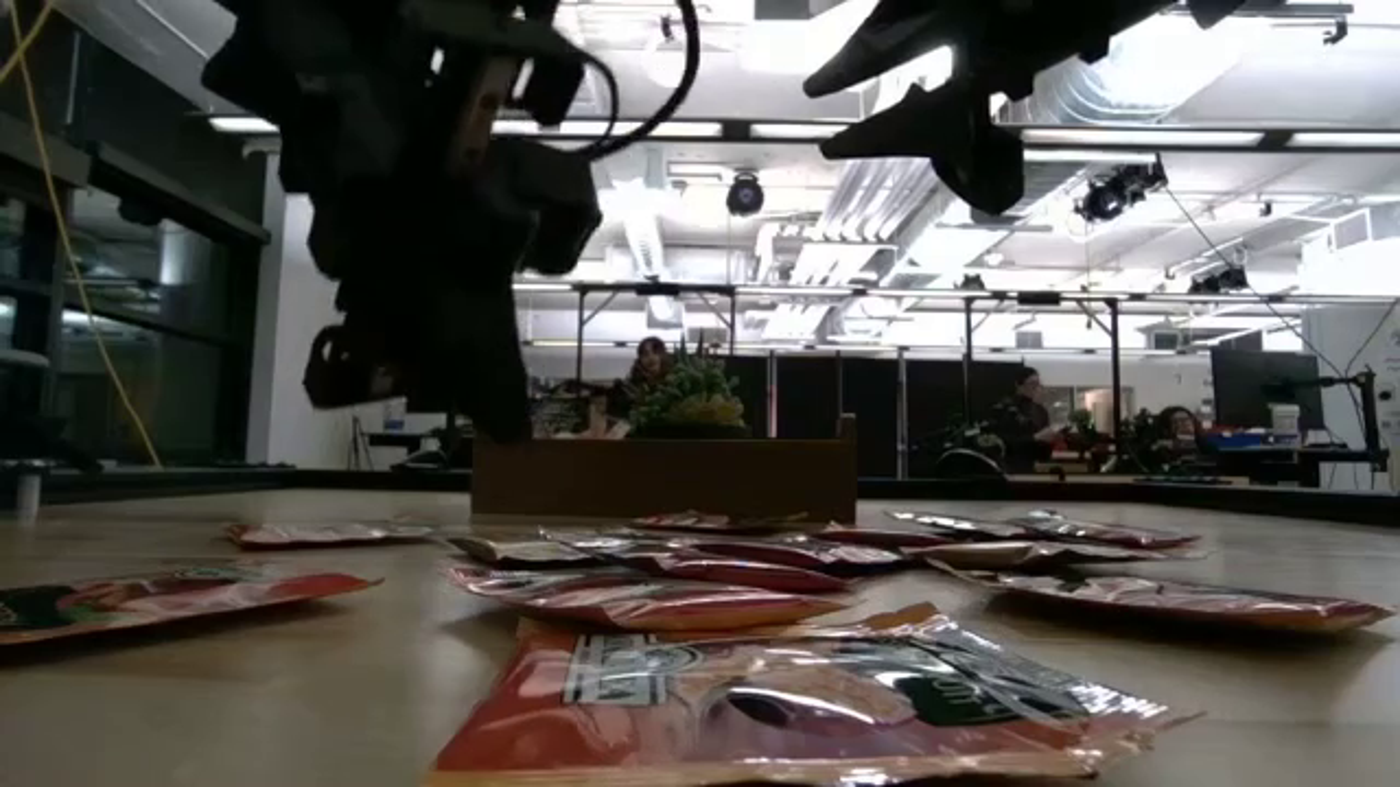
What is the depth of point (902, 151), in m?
0.38
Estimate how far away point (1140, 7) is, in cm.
34.9
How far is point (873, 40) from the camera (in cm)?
33.9
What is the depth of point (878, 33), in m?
0.34
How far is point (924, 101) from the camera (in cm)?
38.7
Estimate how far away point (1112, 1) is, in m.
0.34
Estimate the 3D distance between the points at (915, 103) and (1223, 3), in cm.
15.0
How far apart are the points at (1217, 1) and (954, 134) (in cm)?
14.1
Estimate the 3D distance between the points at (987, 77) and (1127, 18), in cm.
7.1
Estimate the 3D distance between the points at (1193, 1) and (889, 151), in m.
0.17
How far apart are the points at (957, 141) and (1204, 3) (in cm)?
14.0
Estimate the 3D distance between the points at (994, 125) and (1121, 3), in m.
0.08
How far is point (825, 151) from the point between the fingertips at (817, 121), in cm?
1.7
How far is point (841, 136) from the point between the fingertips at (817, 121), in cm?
2.0
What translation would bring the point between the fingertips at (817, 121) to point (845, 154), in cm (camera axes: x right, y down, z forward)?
1.7, 1.4, 0.9
